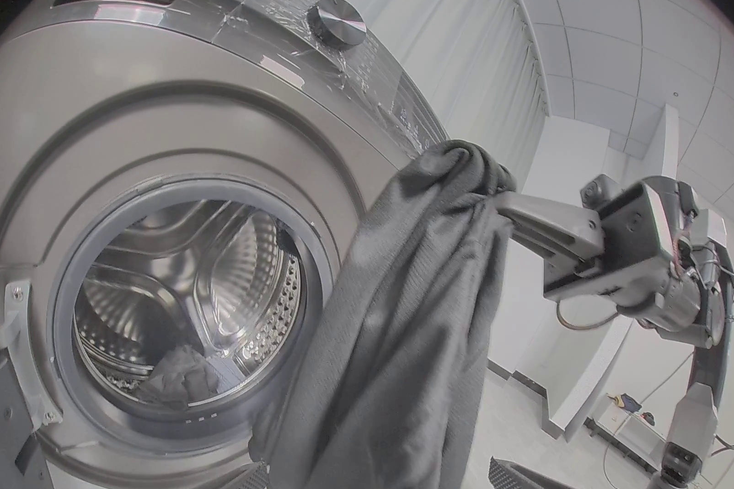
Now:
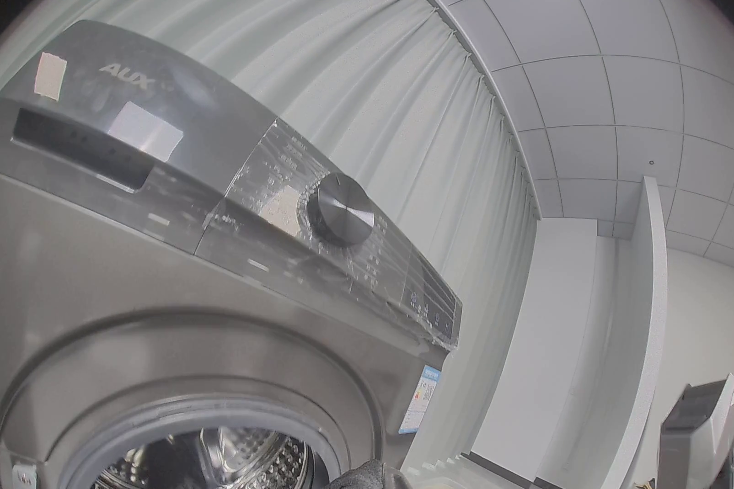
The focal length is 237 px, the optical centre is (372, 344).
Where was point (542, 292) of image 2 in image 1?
[542, 189]
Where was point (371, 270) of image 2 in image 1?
[362, 75]
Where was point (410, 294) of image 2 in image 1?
[400, 109]
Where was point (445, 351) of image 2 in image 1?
hidden
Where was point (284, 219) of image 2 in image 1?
[287, 20]
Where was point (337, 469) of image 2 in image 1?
[330, 279]
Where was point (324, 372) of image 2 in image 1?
[317, 163]
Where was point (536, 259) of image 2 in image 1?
[540, 155]
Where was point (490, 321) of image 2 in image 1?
hidden
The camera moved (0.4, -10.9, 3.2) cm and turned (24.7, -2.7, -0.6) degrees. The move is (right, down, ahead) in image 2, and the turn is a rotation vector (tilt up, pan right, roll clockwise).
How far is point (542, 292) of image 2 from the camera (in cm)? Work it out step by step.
In image 1: (542, 189)
Lens distortion: too large to triangulate
Depth by eye ≈ 213.8 cm
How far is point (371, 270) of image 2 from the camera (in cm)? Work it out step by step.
In image 1: (362, 75)
Lens distortion: too large to triangulate
Depth by eye ≈ 21.9 cm
